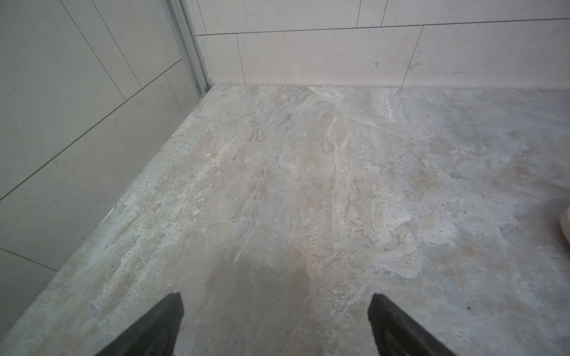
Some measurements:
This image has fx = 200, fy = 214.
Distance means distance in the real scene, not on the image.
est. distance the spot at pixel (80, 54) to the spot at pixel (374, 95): 410 mm.
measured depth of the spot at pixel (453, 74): 338 mm.
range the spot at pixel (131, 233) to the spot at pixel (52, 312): 78 mm.
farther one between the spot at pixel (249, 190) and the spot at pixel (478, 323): The spot at pixel (249, 190).
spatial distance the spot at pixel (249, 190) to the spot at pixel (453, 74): 396 mm.
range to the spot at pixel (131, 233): 207 mm.
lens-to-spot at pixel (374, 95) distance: 326 mm.
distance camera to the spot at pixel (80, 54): 243 mm.
